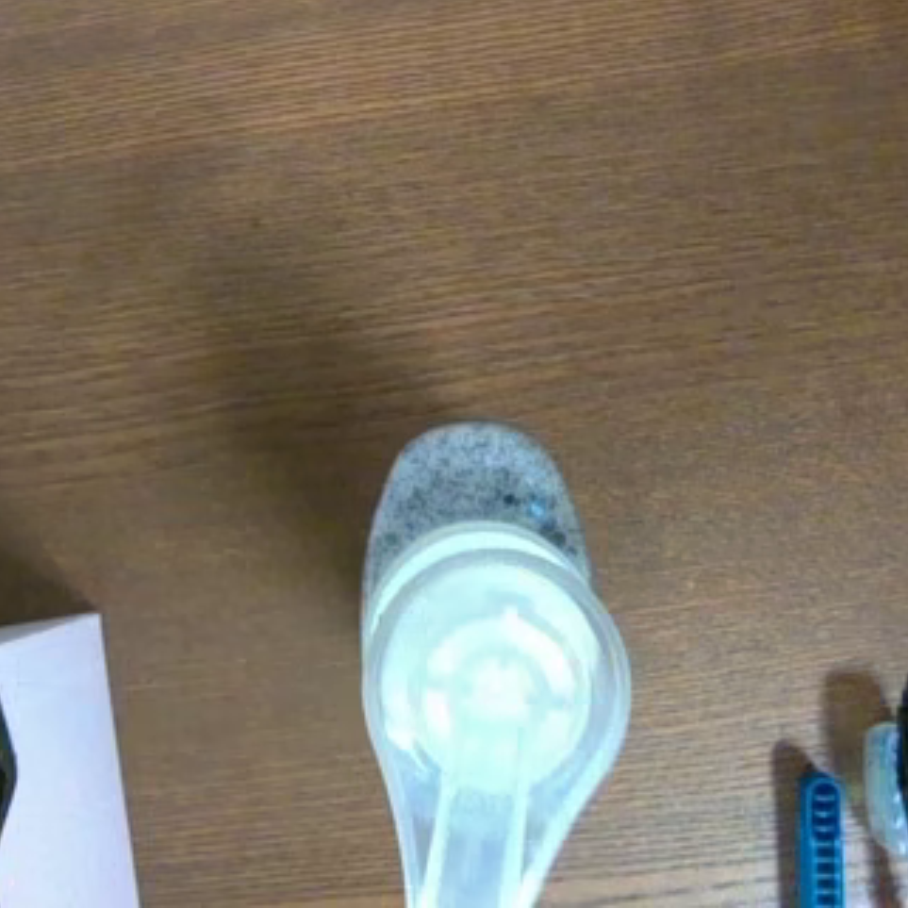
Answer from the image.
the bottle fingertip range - 0.05m
